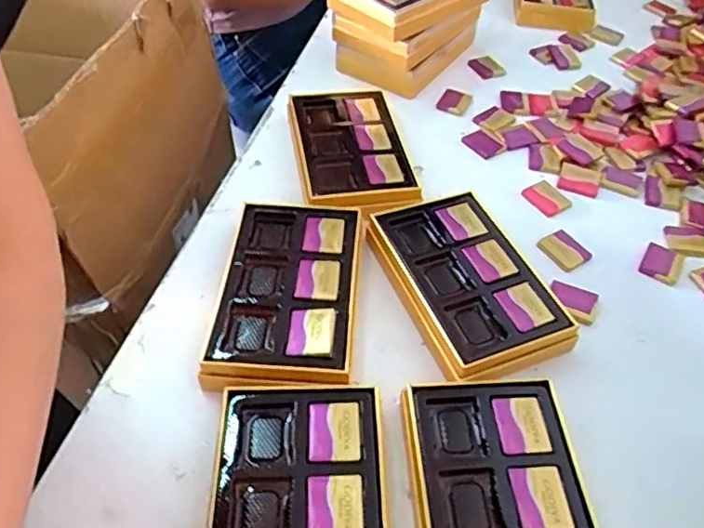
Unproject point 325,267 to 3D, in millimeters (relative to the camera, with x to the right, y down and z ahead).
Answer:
(-21, 3, 465)

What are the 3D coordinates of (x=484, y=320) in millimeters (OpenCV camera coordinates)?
(100, 43, 447)

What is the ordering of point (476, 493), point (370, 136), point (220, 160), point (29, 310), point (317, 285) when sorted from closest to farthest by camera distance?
point (29, 310) < point (476, 493) < point (317, 285) < point (370, 136) < point (220, 160)

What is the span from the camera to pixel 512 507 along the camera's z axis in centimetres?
34.9

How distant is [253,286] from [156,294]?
0.083m

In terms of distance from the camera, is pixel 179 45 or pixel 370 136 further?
pixel 179 45

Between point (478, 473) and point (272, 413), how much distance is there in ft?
0.444

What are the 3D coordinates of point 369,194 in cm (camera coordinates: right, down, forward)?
(1.6, -6.1, 52.8)

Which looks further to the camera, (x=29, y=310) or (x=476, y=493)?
(x=476, y=493)

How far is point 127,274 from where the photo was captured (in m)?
0.640

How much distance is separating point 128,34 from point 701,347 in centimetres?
60.2

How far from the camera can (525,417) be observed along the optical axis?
0.386 metres

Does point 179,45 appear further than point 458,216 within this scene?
Yes

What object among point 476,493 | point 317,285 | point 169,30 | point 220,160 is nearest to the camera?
point 476,493

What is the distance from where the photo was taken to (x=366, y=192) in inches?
20.86

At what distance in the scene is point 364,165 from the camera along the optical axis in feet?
1.846

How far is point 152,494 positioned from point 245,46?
839 mm

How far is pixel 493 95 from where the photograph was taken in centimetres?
70.6

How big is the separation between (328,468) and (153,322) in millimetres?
191

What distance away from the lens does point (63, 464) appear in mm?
389

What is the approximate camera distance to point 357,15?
0.662 m

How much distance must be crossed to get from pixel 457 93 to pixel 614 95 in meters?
0.186

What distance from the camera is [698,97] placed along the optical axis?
64.3 cm
